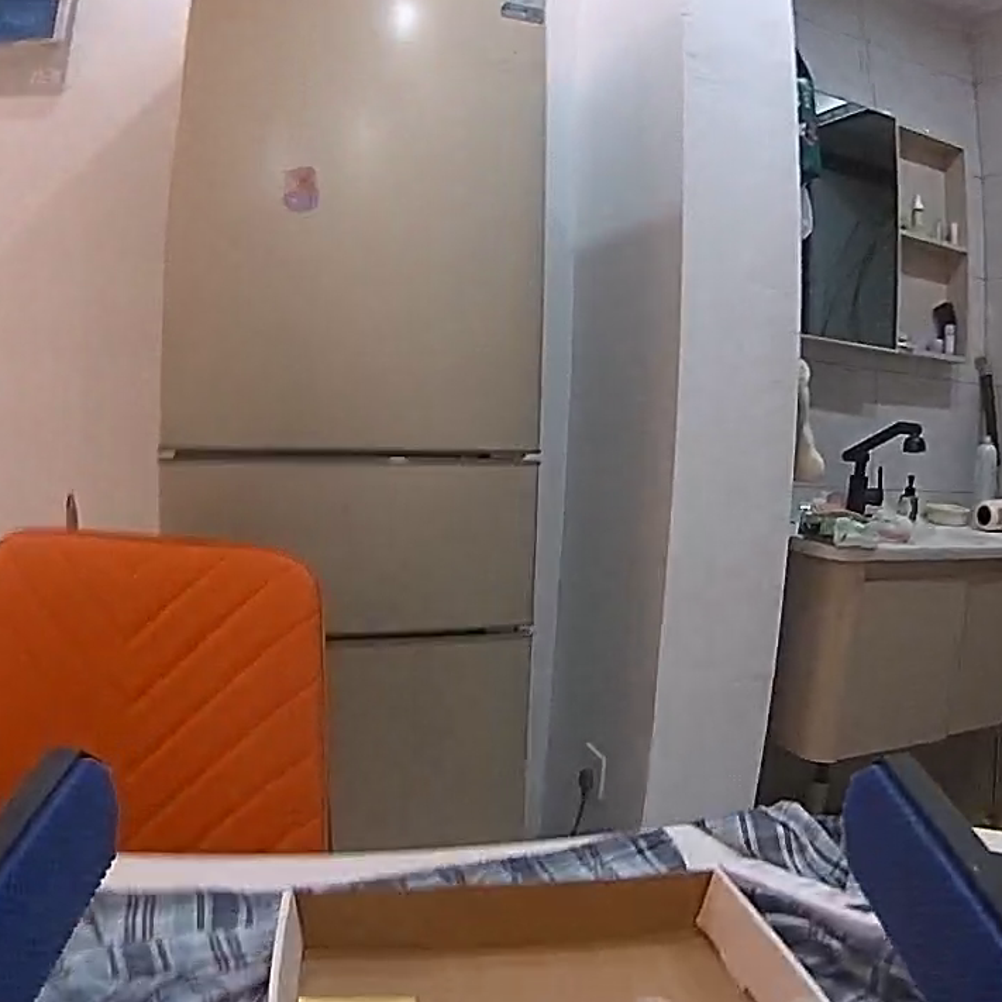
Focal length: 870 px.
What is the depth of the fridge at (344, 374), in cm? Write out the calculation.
Physical size: about 51.1 cm
Edge pixels: (164, 371), (539, 379)
Size in pixels = sqrt((539 - 164)^2 + (379 - 371)^2) = 375 px
Depth = focal length * physical size / size in pixels = 870 * 51.1 / 375 = 118.6 cm
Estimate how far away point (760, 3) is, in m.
1.31
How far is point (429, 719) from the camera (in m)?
1.21
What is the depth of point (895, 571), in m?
1.47
